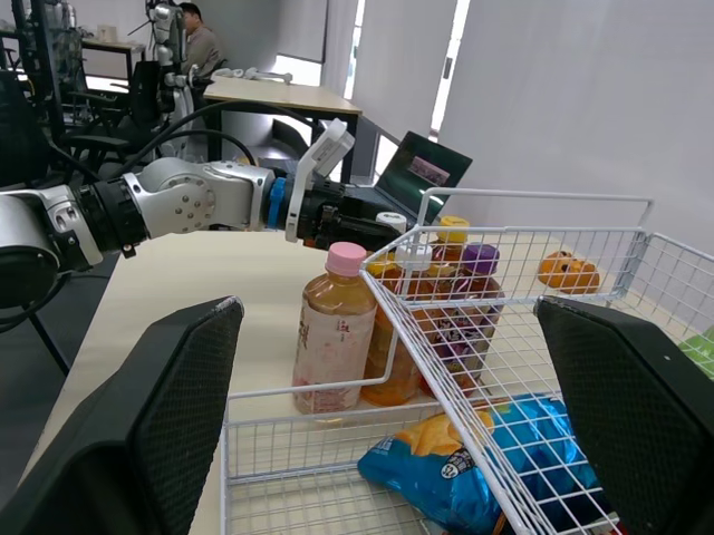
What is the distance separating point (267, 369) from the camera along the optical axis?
0.42 metres

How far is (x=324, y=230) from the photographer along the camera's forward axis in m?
0.40

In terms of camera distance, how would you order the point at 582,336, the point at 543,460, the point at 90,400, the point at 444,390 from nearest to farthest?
the point at 90,400, the point at 582,336, the point at 444,390, the point at 543,460

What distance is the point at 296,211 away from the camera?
1.286ft

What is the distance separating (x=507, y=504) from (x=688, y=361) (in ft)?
0.29

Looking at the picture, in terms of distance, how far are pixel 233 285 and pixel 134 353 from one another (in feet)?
1.63

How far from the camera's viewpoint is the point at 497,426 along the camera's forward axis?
271 millimetres

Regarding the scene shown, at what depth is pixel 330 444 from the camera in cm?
35.9

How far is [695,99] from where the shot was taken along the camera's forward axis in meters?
0.72

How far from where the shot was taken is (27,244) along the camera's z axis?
0.986ft

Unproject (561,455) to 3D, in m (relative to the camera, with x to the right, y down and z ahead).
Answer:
(0.125, 0.113, 0.265)

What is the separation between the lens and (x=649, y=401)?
6.5cm

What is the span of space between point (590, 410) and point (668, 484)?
1.9cm

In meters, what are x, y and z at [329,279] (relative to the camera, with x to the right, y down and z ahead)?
(-0.023, 0.007, 0.349)

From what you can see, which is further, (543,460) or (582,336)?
(543,460)

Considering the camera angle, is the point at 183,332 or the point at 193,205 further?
the point at 193,205

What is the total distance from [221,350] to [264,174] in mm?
340

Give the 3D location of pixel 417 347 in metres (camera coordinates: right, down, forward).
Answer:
(0.029, 0.037, 0.214)

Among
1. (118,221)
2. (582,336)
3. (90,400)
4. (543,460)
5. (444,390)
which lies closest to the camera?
(90,400)

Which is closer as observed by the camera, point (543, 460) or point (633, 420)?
point (633, 420)

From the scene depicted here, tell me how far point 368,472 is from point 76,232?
0.937ft

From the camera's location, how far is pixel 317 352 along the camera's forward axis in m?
0.35

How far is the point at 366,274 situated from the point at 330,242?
0.14 metres
